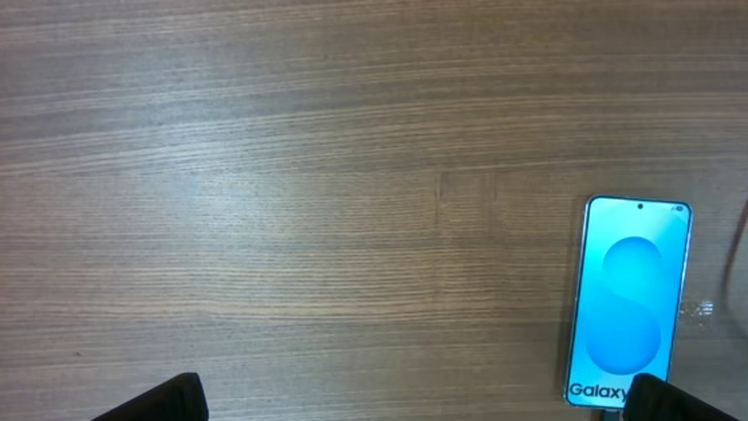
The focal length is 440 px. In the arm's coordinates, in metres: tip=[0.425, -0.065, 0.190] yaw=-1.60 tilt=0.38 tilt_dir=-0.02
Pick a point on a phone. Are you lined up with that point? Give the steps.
Phone: pixel (636, 242)
Where the gripper would land: (419, 270)
Error right in the picture ~ 0.143 m
Error up in the picture ~ 0.022 m
Picture right, in the arm's axes = (cos(yaw), sin(yaw)) = (cos(-1.60), sin(-1.60)) = (-0.029, -1.000)
Picture up, in the arm's axes = (-sin(yaw), cos(yaw)) = (1.000, -0.029)
Move = error right * picture right + error up * picture up = 0.143 * (-0.029, -1.000) + 0.022 * (1.000, -0.029) = (0.018, -0.144) m
Goal = tip + move = (0.425, -0.065) + (0.018, -0.144) = (0.443, -0.209) m
Length of the move = sqrt(0.018**2 + (-0.144)**2) = 0.145 m
Lined up (within 0.02 m)? 0.145 >= 0.02, so no
